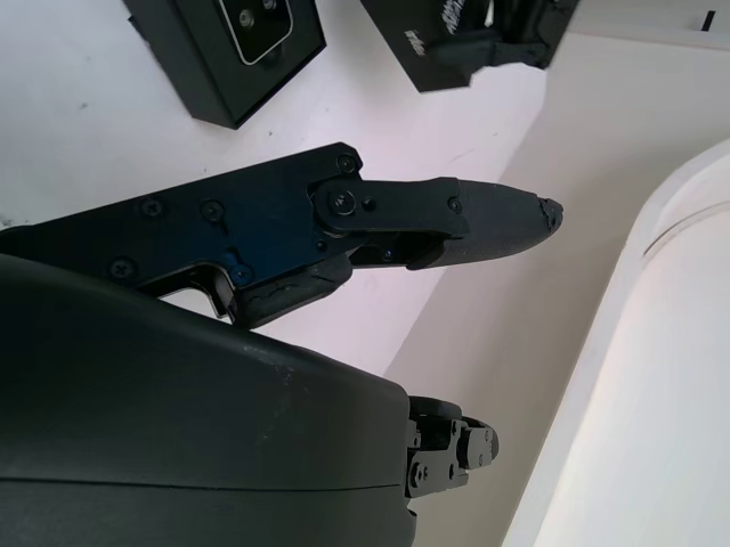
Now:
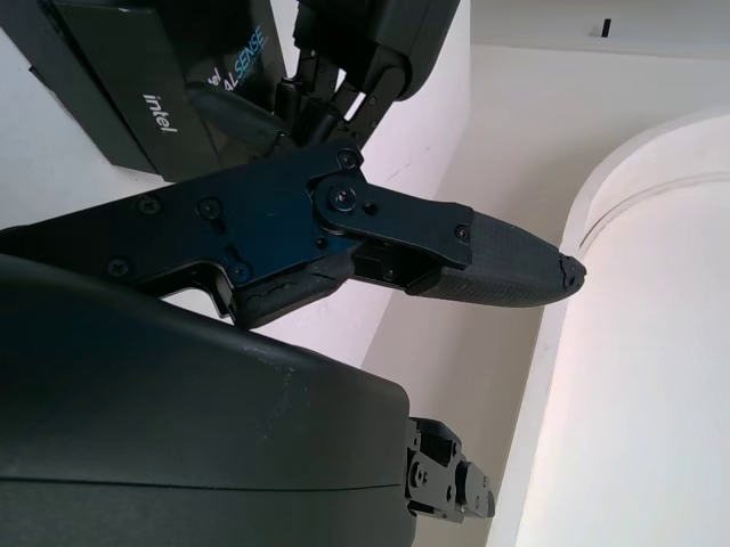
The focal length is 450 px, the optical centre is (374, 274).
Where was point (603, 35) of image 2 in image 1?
[704, 29]
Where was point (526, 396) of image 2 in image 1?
[566, 397]
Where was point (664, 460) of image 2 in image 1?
[707, 487]
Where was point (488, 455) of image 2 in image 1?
[518, 451]
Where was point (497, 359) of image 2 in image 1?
[541, 357]
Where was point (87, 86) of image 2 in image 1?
[178, 38]
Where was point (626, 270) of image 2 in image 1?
[694, 283]
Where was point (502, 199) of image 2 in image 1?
[567, 195]
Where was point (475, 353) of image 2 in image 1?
[518, 348]
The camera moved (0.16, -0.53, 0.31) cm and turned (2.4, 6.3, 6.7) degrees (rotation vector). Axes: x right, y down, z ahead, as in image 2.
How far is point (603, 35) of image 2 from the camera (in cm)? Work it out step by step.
In image 1: (704, 29)
Lens distortion: small
With the camera's turn undone = (704, 29) rotated by (-2.4, -6.3, -6.7) degrees = (601, 37)
Parallax in x = 601 - 603 = -2 px, too small to triangulate
Depth ~ 145.4 cm
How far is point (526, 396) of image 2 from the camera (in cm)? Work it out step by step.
In image 1: (566, 397)
Lens distortion: small
With the camera's turn undone = (566, 397) rotated by (-2.4, -6.3, -6.7) degrees = (525, 392)
Parallax in y = 392 - 396 = -4 px, too small to triangulate
Depth ~ 81.1 cm
